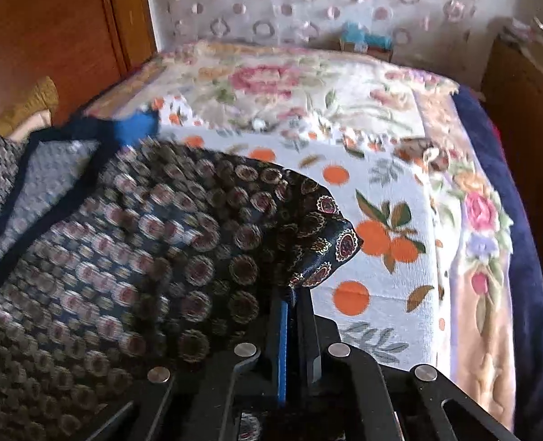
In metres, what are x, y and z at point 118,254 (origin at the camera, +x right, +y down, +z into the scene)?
(-0.105, 0.022, 0.171)

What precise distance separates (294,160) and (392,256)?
0.367ft

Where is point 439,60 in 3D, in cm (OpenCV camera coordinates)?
(109.0, -107.7, 139.1)

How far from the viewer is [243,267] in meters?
0.162

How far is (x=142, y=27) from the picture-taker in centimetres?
149.6

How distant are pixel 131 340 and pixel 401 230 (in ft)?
0.616

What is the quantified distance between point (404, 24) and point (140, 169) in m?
1.884

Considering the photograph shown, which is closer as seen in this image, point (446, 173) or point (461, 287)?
point (461, 287)

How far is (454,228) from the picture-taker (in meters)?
0.470

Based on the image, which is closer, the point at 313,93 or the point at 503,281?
the point at 503,281

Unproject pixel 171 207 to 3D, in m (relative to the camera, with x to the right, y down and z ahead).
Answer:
(-0.070, -0.009, 0.188)

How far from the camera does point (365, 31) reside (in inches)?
56.12

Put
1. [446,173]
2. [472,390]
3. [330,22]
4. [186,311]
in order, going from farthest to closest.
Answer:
1. [330,22]
2. [446,173]
3. [472,390]
4. [186,311]

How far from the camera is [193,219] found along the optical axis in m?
0.184

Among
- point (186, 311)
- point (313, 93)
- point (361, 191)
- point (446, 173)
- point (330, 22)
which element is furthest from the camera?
point (330, 22)

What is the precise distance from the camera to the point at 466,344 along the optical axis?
0.342m

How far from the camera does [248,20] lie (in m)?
1.566

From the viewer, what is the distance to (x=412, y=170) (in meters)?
0.218

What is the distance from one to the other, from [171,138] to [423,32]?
1.859 metres

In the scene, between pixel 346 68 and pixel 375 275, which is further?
pixel 346 68

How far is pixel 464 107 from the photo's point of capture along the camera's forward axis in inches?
30.23

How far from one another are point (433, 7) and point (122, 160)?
1933 mm

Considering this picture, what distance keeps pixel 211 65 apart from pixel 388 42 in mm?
1131
